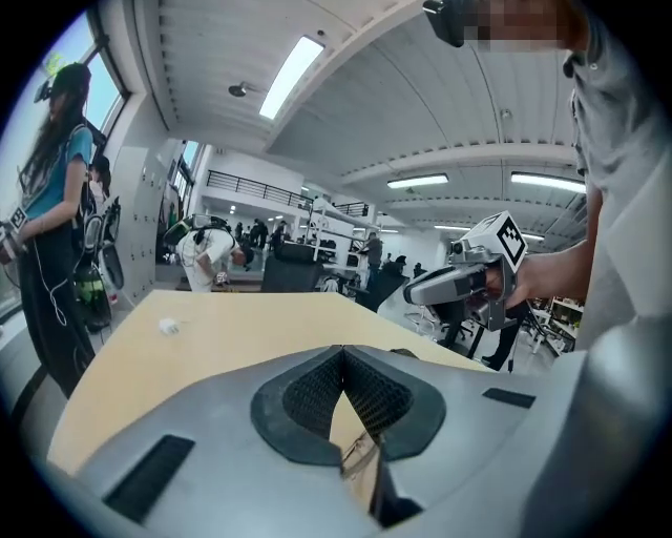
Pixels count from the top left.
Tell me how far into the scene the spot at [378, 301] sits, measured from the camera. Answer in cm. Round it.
140 cm
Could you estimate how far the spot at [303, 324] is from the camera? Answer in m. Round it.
0.52 m
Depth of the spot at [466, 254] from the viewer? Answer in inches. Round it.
7 in
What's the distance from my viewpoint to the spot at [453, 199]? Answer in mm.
3234 mm
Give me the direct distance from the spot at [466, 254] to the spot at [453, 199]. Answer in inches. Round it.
173 in
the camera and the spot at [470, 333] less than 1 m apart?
No
